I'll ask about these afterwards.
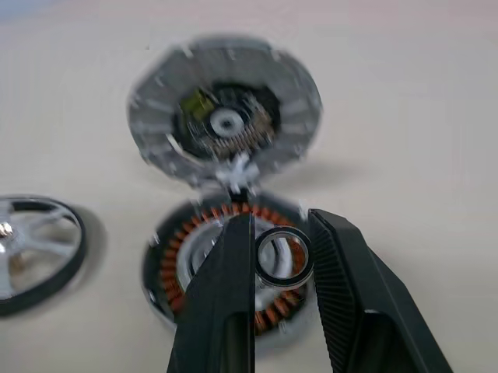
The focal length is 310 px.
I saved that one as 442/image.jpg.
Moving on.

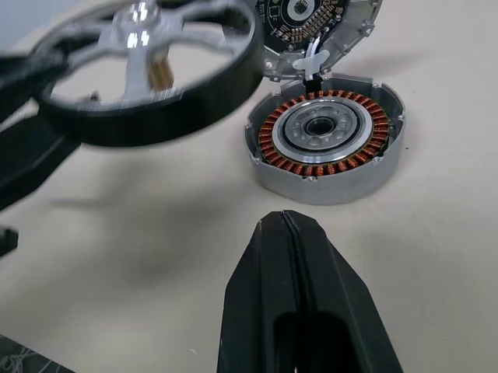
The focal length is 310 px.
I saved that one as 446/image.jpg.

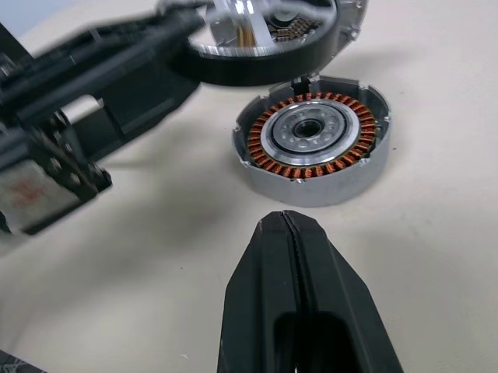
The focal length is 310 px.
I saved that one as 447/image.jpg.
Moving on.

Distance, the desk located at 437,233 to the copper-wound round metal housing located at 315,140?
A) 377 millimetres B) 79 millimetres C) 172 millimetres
B
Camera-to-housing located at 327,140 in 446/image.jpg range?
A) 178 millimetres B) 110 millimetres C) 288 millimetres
A
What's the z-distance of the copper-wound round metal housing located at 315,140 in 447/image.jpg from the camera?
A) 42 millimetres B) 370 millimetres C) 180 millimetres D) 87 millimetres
C
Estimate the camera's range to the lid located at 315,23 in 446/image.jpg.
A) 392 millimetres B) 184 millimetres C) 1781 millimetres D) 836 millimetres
B
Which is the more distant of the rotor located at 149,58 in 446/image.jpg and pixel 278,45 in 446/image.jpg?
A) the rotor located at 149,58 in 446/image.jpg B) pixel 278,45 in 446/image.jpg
B
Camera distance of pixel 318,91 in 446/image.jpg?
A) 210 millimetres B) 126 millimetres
A
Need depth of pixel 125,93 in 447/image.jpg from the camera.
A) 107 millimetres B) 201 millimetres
A
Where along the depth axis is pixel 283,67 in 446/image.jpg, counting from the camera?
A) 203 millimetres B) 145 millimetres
A
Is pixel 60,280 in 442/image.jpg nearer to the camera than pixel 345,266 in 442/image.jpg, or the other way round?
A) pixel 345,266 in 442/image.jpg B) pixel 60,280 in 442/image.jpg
A
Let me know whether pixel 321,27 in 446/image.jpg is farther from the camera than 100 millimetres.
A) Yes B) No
A
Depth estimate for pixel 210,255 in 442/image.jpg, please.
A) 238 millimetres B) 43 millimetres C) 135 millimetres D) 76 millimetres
D
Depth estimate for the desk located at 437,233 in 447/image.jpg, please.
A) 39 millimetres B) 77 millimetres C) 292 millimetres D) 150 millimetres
D
